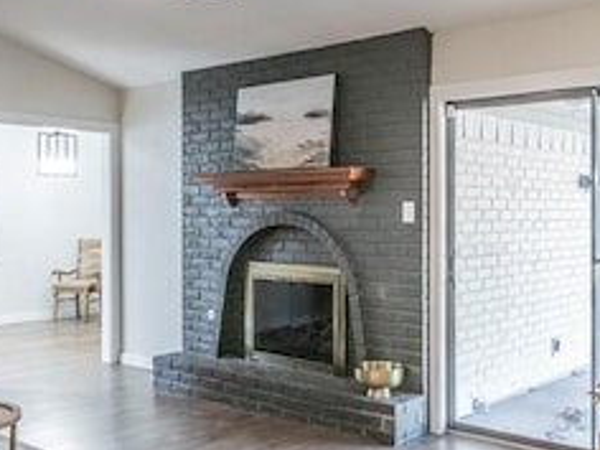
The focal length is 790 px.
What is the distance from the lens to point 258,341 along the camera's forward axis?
6088 mm

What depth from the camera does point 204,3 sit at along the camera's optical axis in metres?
5.00

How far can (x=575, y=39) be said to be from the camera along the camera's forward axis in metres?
4.27

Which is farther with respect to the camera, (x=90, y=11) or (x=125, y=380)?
(x=125, y=380)

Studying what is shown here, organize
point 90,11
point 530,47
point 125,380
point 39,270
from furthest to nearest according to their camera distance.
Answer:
point 39,270
point 125,380
point 90,11
point 530,47

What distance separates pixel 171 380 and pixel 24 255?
4471mm

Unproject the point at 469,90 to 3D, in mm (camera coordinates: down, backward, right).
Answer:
(-813, -4705, 1016)

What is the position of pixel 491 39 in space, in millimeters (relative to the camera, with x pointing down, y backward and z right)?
(-1099, -4607, 1133)

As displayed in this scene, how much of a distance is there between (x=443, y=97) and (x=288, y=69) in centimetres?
126

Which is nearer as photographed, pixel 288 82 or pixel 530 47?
pixel 530 47

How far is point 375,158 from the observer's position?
513cm

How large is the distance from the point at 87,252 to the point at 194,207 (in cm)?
409

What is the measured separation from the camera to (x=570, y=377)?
18.1 ft

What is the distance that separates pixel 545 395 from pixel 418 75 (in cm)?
232

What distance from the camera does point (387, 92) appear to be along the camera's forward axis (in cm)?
504

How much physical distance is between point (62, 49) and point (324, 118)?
2405 millimetres

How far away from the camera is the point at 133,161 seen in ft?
23.1

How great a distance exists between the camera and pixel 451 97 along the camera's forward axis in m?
4.79

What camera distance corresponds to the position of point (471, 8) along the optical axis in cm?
444

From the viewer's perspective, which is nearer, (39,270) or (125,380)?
(125,380)

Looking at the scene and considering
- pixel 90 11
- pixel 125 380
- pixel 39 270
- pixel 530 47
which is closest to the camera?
pixel 530 47

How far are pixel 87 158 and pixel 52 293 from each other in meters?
1.77

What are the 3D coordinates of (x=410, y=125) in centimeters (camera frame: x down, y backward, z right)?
(-63, -493, 70)
